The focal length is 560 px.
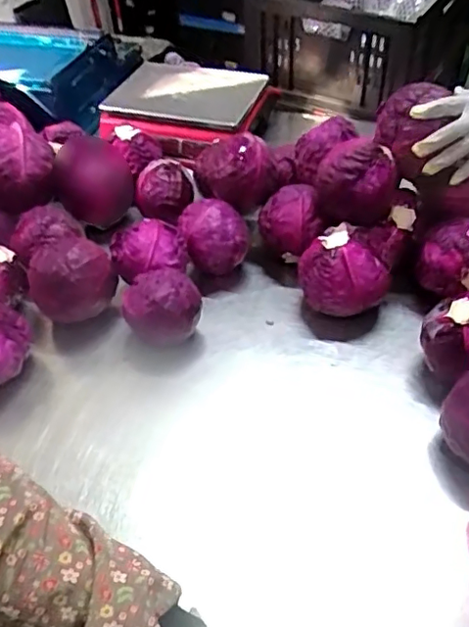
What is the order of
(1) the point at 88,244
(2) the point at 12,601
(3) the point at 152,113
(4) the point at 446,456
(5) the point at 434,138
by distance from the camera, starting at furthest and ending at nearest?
1. (3) the point at 152,113
2. (1) the point at 88,244
3. (5) the point at 434,138
4. (4) the point at 446,456
5. (2) the point at 12,601

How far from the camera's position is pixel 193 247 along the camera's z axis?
92.3 centimetres

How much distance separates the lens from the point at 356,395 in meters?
0.799

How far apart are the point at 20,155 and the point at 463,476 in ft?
2.743

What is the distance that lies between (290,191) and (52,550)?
26.93 inches

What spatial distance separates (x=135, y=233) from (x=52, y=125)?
0.449 metres

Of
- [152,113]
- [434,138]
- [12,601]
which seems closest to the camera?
[12,601]

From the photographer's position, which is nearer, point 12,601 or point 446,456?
point 12,601

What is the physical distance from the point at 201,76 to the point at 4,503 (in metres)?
1.108

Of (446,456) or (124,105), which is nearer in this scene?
(446,456)

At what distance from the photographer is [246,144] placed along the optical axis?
95.7 centimetres

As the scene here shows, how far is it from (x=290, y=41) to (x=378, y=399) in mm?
982

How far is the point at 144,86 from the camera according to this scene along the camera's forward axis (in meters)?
1.267

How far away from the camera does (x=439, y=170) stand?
2.712ft

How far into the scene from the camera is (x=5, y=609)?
1.149 feet

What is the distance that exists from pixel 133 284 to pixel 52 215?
0.608 ft

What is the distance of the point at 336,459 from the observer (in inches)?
30.14

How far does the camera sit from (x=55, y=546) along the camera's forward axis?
372 millimetres

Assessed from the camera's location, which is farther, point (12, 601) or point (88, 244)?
point (88, 244)

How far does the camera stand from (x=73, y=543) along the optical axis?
380mm

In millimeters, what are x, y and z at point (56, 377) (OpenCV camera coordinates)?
(-266, 98, 853)

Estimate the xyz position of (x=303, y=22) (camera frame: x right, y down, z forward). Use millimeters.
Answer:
(156, -643, 1340)

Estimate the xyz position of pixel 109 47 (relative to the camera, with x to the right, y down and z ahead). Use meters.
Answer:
(-0.286, -0.605, 1.398)
